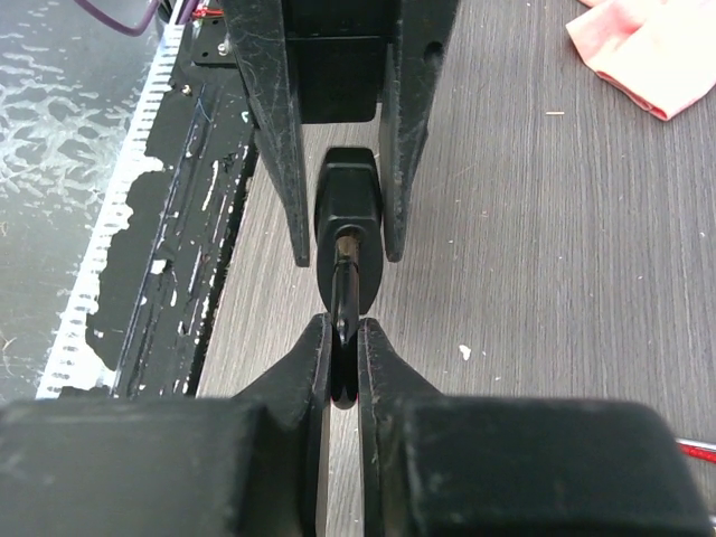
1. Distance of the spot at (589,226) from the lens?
31.9 centimetres
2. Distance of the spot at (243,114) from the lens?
40.3 centimetres
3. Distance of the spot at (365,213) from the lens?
15.4 centimetres
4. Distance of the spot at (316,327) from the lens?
13.1 centimetres
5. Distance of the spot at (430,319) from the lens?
31.8 centimetres
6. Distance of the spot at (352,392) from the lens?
12.8 centimetres
